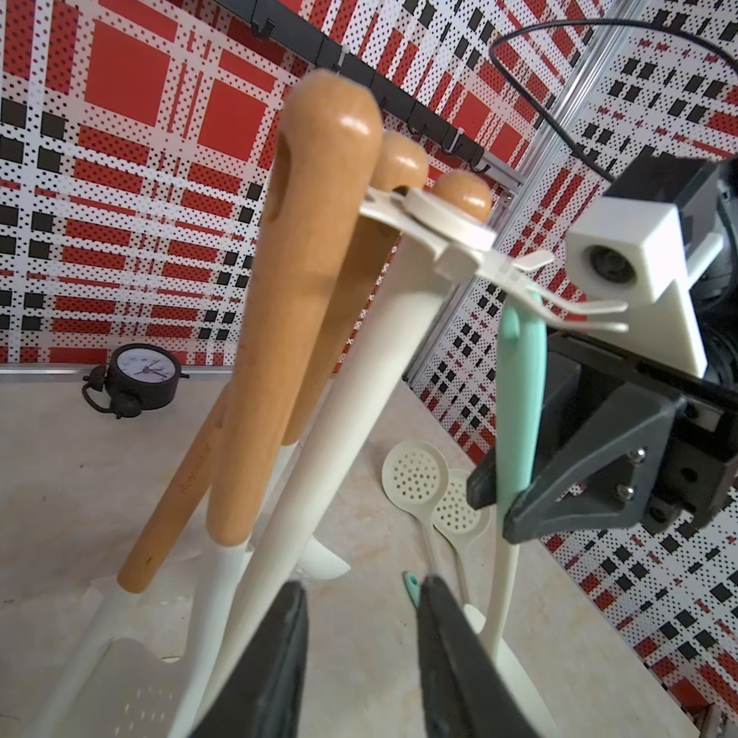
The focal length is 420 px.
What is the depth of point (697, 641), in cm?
63.1
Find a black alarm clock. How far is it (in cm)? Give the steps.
Position in the image: (138, 377)
Edge pixels: (120, 347), (142, 410)
Apparent size = sqrt((142 - 120)**2 + (410 - 347)**2) = 67 px
Physical size ~ 8.8 cm
Depth = focal length * physical size / apparent size = 420 * 8.8 / 67 = 55.2 cm
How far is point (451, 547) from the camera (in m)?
0.608
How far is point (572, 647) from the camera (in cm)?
57.6
